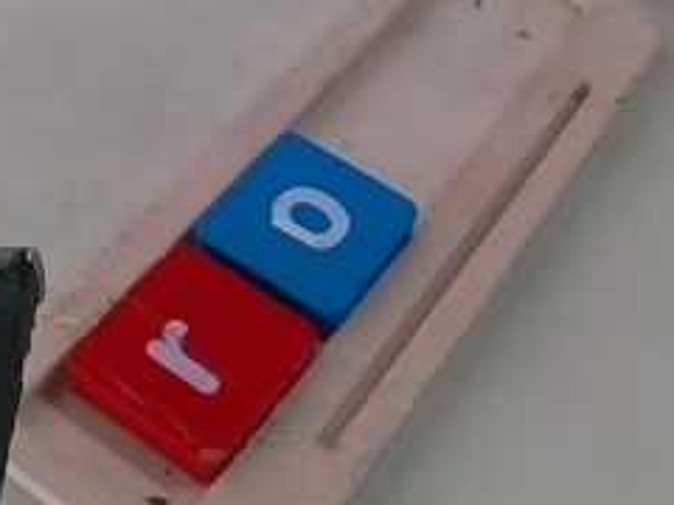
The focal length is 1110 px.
[request] Before I do anything, I need to know how wide the blue tile at <307, 223> is. (Unit: centimetres) A rough figure will do. Digits only.
[reply] 3
[request] Of the wooden tray and the blue tile at <307, 223>, which has the smaller depth?
[reply] blue tile
